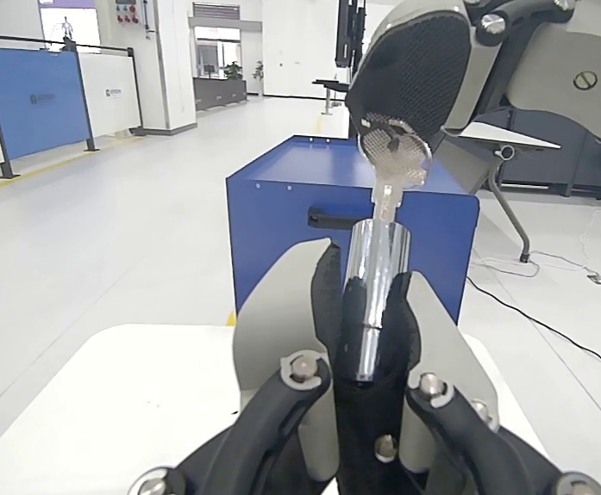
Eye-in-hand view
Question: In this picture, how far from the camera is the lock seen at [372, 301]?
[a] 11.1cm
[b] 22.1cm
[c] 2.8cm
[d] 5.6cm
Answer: a

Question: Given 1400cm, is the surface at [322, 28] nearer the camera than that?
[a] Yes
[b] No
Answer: a

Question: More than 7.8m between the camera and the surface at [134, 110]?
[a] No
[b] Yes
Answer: a

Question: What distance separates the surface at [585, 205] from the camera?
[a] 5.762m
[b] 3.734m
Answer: b

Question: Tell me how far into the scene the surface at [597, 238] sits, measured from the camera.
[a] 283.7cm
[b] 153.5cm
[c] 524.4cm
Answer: a

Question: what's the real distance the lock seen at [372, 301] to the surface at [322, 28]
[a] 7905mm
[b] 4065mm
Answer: a

